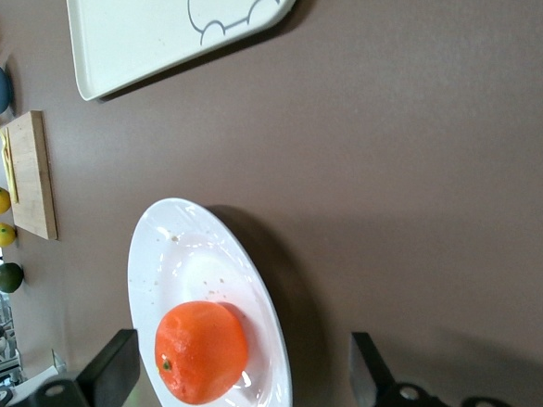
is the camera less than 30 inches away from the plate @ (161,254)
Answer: Yes.
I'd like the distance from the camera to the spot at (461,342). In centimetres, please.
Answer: ~17.0 centimetres.
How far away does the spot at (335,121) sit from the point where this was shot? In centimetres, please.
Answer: ~20.6 centimetres.
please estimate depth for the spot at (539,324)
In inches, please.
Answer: ~5.8 inches.
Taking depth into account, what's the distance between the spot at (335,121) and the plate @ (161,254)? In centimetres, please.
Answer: ~21.1 centimetres.
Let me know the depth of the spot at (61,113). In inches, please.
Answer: ~22.3 inches.
